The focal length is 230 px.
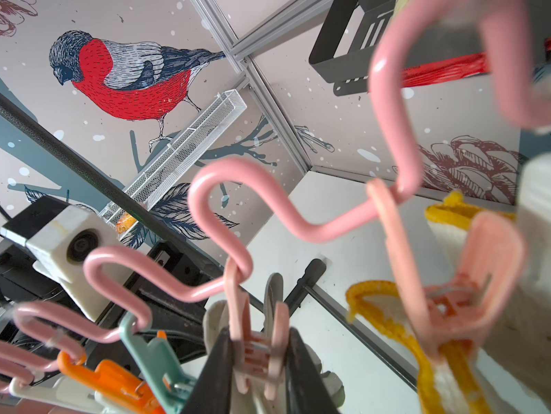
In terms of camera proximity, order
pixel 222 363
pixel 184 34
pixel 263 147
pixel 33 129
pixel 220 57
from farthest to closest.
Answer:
pixel 263 147 > pixel 220 57 > pixel 184 34 > pixel 33 129 > pixel 222 363

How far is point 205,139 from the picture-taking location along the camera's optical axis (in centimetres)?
59.9

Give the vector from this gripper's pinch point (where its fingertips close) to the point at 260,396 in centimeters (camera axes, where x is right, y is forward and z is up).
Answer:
(0.1, 0.2, -2.3)

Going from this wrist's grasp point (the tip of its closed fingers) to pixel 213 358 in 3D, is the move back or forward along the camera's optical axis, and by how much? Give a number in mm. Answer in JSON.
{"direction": "back", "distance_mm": 20}

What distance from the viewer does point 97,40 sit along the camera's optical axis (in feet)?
1.598

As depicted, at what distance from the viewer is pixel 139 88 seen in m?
0.554

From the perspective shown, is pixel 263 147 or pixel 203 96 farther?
pixel 263 147

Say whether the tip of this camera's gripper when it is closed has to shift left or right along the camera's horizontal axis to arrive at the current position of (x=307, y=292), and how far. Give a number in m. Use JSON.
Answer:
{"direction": "right", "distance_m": 0.077}

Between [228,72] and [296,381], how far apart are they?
0.732m

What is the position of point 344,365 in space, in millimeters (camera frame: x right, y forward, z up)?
(119, 418, -256)

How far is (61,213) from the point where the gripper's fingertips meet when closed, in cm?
13.0

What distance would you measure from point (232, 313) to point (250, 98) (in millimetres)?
723

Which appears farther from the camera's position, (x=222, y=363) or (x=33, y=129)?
(x=33, y=129)

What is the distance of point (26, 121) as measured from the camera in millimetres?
212

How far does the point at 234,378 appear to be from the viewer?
0.089 meters

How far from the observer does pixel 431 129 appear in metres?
0.473

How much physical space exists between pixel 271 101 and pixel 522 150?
0.563 meters

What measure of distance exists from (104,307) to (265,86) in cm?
67.8

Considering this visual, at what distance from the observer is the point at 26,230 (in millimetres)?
117

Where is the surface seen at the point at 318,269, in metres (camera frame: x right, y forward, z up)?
(0.098, 0.547, -0.133)

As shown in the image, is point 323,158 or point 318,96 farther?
point 323,158

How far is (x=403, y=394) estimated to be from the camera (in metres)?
0.359

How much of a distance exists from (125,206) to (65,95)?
1.357ft

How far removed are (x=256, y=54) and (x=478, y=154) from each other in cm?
54.4

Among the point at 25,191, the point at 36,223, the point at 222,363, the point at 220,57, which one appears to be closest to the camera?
the point at 222,363

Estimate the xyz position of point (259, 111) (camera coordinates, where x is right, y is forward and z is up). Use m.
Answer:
(-0.053, 0.742, 0.286)

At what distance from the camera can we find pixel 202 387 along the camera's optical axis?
0.210 ft
